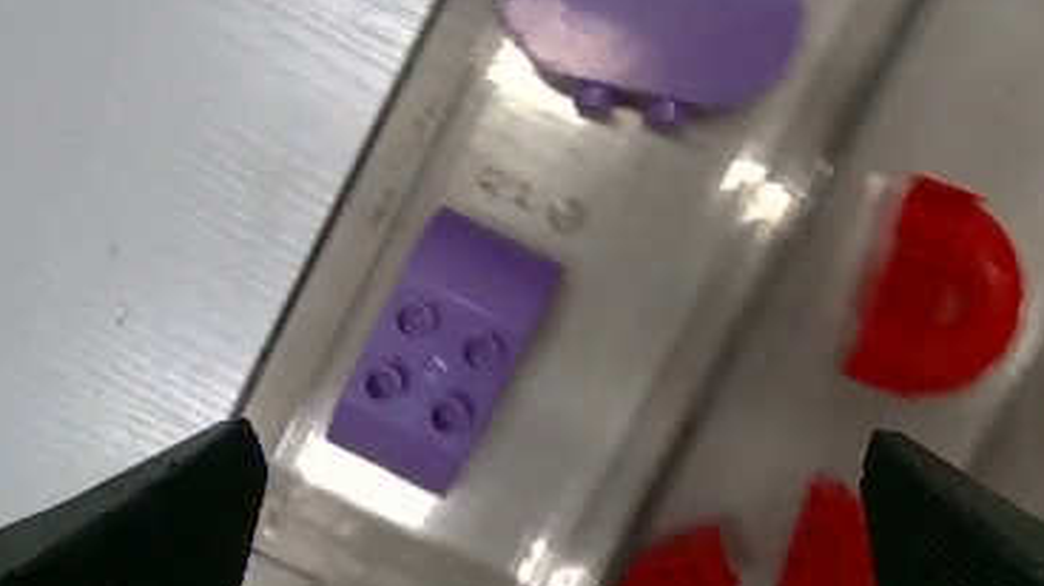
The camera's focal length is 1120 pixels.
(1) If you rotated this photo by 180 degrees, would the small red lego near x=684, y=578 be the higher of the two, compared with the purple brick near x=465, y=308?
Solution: yes
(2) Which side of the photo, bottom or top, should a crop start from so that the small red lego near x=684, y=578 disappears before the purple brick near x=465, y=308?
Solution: bottom
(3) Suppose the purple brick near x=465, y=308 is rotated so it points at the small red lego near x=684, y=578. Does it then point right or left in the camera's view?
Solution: right
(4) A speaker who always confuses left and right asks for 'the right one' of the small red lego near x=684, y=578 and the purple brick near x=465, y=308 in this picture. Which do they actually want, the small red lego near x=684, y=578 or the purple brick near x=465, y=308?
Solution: the purple brick
